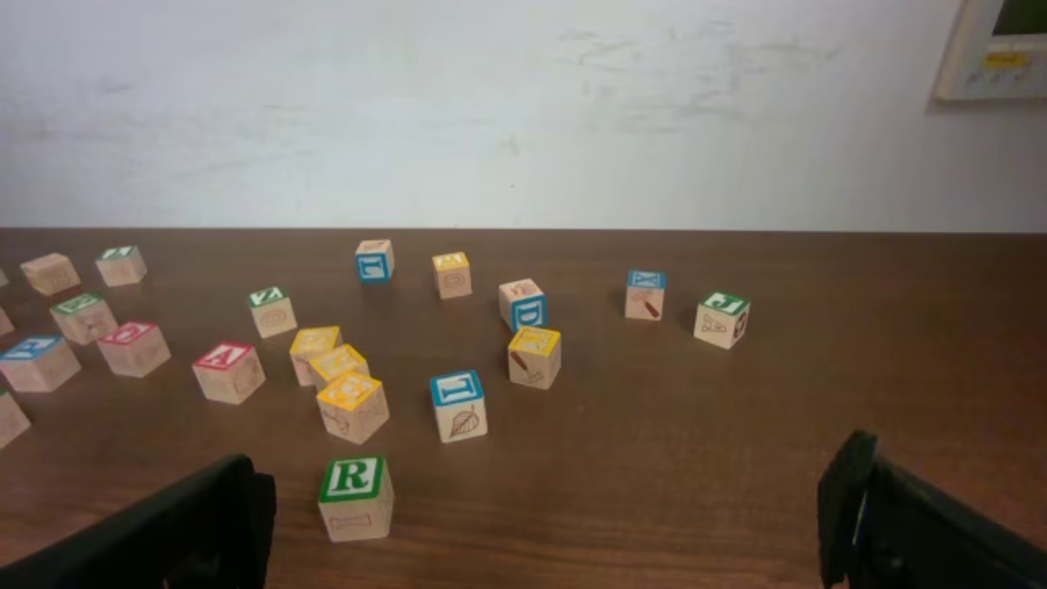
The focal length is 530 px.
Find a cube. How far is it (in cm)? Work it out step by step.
Location: (455, 386)
Edge pixels: (453, 373), (465, 439)
Span in the image = √((465 - 453)² + (439 - 373)²) = 67 px
Physical span ≈ 4.2 cm
Distance from the camera = focal length · physical span / span in the image = 530 · 4.2 / 67 = 33.2 cm
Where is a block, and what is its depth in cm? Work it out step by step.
Location: (357, 496)
Edge pixels: (351, 458), (360, 539)
Span in the image = √((360 - 351)² + (539 - 458)²) = 81 px
Physical span ≈ 4.2 cm
Distance from the camera = focal length · physical span / span in the image = 530 · 4.2 / 81 = 27.5 cm
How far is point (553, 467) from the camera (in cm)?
31.8
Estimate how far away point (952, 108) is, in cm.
53.4
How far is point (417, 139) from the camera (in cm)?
60.5
